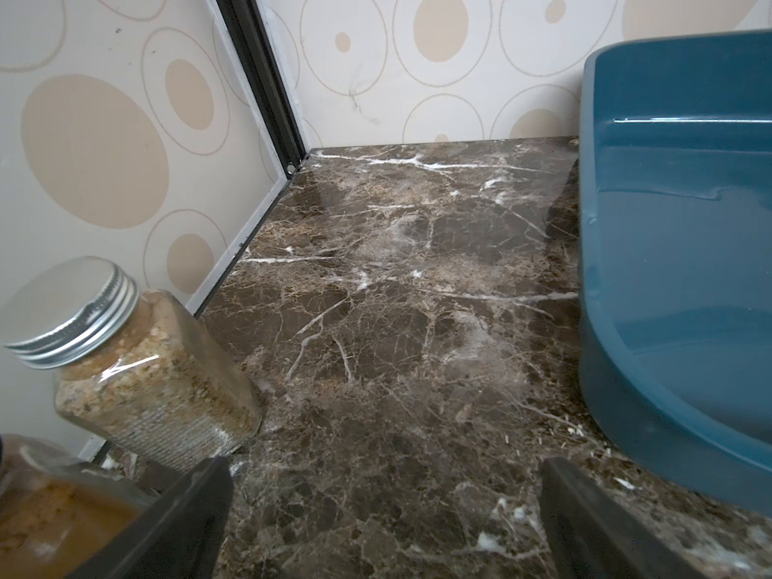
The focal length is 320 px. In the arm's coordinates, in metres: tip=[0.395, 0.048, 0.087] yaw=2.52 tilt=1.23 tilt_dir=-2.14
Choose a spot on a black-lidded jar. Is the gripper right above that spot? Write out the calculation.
Black-lidded jar: pixel (0, 505)
Where the gripper would land: (409, 526)
Offset right in the image ≈ -0.124 m
Offset up in the image ≈ -0.004 m
Image right, in the arm's axes = (cos(yaw), sin(yaw)) = (cos(2.52), sin(2.52)) = (-0.813, 0.582)
Image up, in the arm's axes = (-sin(yaw), cos(yaw)) = (-0.582, -0.813)
Move = offset right × image right + offset up × image up = -0.124 × (-0.813, 0.582) + (-0.004) × (-0.582, -0.813) = (0.103, -0.069) m
Goal = tip + move = (0.395, 0.048) + (0.103, -0.069) = (0.498, -0.021) m
Distance to move = √(0.103² + (-0.069)²) = 0.124 m
Lined up (within 0.02 m)? 0.124 ≥ 0.02, so no
